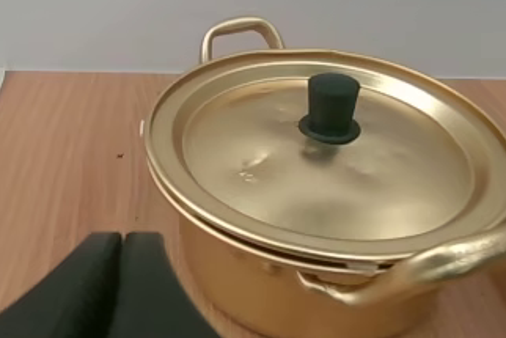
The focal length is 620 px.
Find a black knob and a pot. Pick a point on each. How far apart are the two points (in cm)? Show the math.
Black knob: pixel (332, 107), depth ~ 27.3 cm
Pot: pixel (337, 205), depth ~ 24.8 cm
Gap across the image ~ 3.9 cm
Depth gap = 27.3 - 24.8 = 2.5 cm
Distance = sqrt(gap across the image**2 + depth gap**2) = sqrt(3.9**2 + 2.5**2) = 4.6 cm
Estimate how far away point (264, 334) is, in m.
0.27
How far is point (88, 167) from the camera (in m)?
0.39
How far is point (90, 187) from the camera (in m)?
0.37
